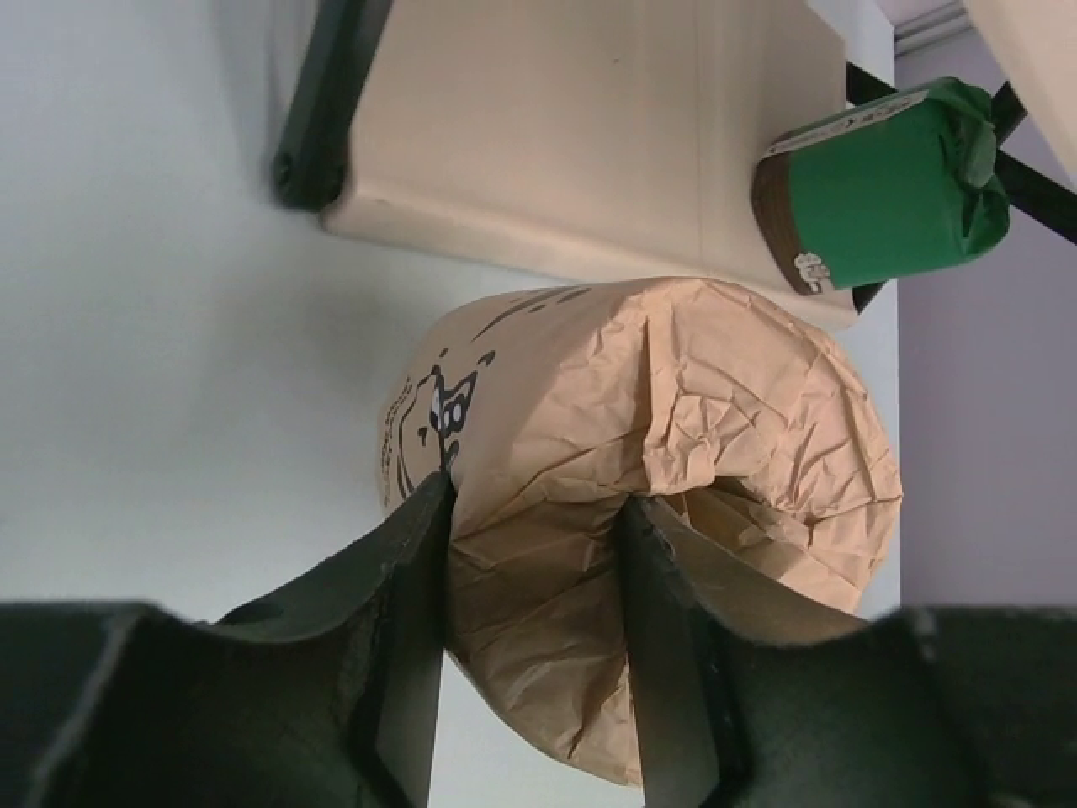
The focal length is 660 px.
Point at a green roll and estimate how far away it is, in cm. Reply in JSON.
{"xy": [880, 192], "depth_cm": 39.7}
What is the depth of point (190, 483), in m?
0.216
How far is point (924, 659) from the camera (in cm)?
3.3
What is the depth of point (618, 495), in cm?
12.1
